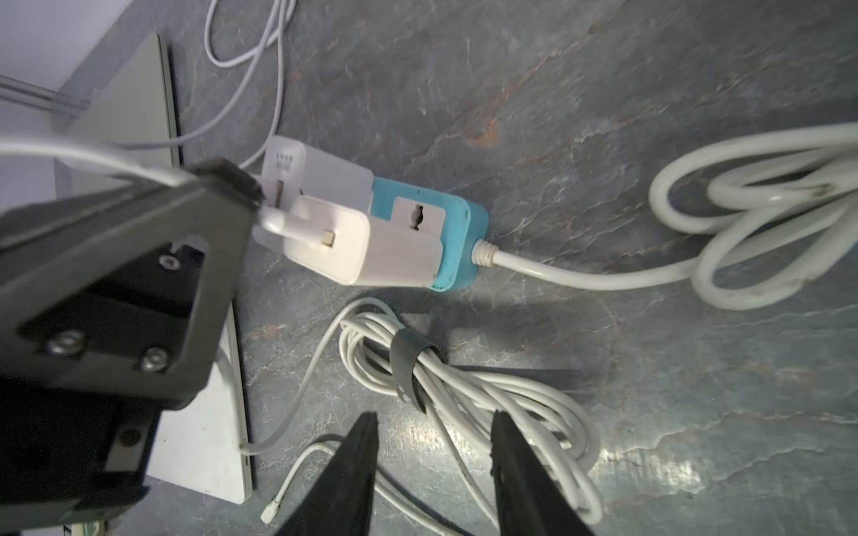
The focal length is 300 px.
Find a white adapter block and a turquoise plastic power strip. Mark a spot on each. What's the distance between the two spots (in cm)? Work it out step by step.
White adapter block: at (380, 253), depth: about 11.7 cm
Turquoise plastic power strip: at (466, 218), depth: about 15.1 cm
Gap in the image plane: about 4.1 cm
Depth gap = 15.1 - 11.7 = 3.4 cm
Straight-line distance = sqrt(gap in the image plane^2 + depth gap^2) = sqrt(4.1^2 + 3.4^2) = 5.3 cm
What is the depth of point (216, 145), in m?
0.304
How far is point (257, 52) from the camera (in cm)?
27.0
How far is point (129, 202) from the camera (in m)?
0.082
